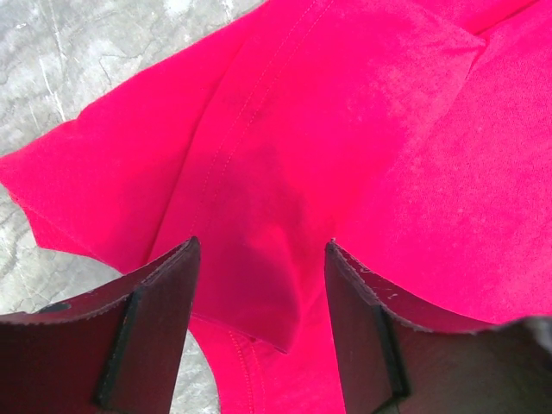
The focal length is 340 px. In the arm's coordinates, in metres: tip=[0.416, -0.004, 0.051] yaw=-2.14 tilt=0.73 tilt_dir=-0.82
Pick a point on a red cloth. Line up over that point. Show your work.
Red cloth: at (384, 127)
Spot straight below the gripper: (255, 239)
Gap right in the image ~ 0.065 m
Gap up in the image ~ 0.055 m
Image right, in the arm's axes = (cos(yaw), sin(yaw)) = (cos(-2.14), sin(-2.14)) = (-0.539, -0.842)
Image up, in the arm's axes = (-sin(yaw), cos(yaw)) = (0.842, -0.539)
Move = gap right * image right + gap up * image up = 0.065 * (-0.539, -0.842) + 0.055 * (0.842, -0.539) = (0.011, -0.084) m
Goal = tip + move = (0.416, -0.004) + (0.011, -0.084) = (0.427, -0.088) m
Distance to move = sqrt(0.011**2 + (-0.084)**2) = 0.085 m
Lined up already (within 0.02 m)? 0.085 >= 0.02, so no
